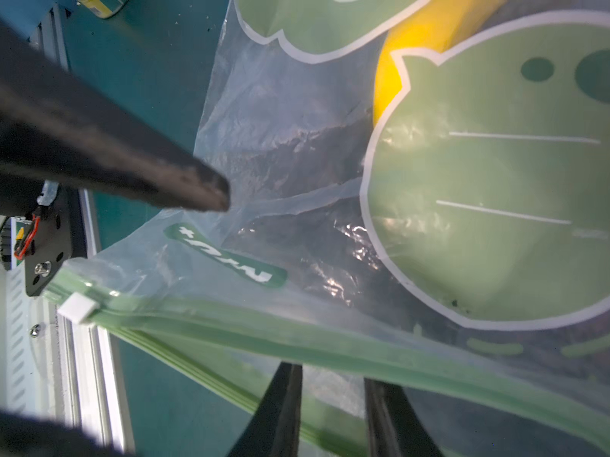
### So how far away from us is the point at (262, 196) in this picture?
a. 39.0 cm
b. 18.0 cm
b

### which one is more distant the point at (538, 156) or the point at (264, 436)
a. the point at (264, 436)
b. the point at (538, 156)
b

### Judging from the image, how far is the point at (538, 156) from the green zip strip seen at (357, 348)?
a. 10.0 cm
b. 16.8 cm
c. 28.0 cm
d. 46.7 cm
a

